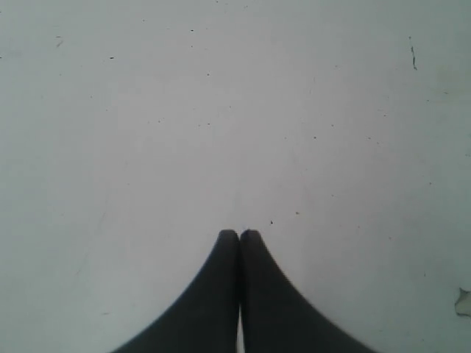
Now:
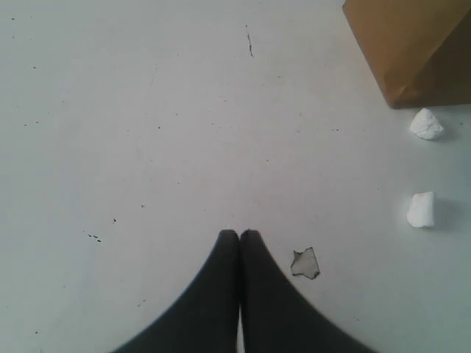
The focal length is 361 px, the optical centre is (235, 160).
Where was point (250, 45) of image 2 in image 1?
[414, 58]
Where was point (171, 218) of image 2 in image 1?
[324, 230]
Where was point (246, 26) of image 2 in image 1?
[410, 37]
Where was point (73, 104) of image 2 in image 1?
[237, 110]
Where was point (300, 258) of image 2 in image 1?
[467, 297]
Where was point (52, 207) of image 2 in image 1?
[217, 203]
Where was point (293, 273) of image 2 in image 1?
[457, 312]
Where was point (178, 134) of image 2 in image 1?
[333, 146]
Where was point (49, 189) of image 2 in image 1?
[215, 185]
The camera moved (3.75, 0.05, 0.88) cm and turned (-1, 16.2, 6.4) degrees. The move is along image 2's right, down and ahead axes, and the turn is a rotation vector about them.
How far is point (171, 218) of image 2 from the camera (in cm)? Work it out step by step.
Same point in image 1: (324, 230)
Lens distortion: small
Corrected for the turn = (324, 230) rotated by (1, -16.2, -6.4) degrees = (227, 217)
Shift in x = 227 - 171 = 56 px
Pixels from centre = 227 - 235 = -8 px
Depth = (focal length × move right - pixels from centre × move ahead) / shift = (361 × 3.75 - (-8) × 0.88) / 56 = (1353.75 - (-7.04)) / 56 = 1360.79 / 56 = 24.3 cm
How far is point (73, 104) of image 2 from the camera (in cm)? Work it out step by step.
Same point in image 1: (237, 110)
Lens distortion: small
Corrected for the turn = (237, 110) rotated by (1, -16.2, -6.4) degrees = (126, 107)
Shift in x = 126 - 73 = 53 px
Pixels from centre = 126 - 235 = -109 px
Depth = (focal length × move right - pixels from centre × move ahead) / shift = (361 × 3.75 - (-109) × 0.88) / 53 = (1353.75 - (-95.92)) / 53 = 1449.67 / 53 = 27.4 cm
